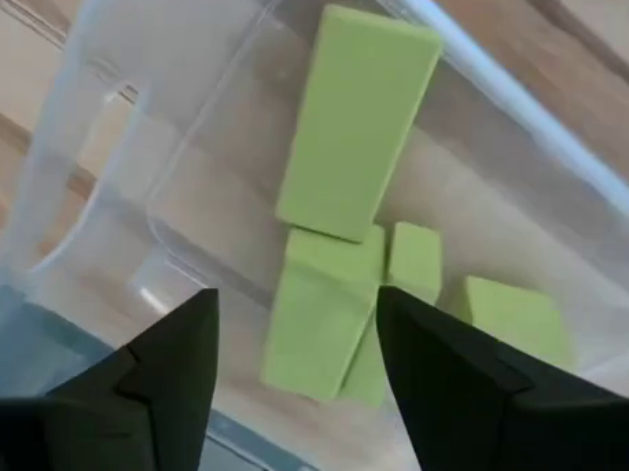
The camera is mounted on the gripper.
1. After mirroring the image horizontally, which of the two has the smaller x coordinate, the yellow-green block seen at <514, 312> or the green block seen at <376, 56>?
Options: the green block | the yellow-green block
the yellow-green block
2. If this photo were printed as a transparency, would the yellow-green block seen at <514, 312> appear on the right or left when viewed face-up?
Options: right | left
right
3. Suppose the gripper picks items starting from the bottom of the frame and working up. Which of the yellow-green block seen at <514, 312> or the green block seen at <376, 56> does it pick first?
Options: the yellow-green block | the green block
the yellow-green block
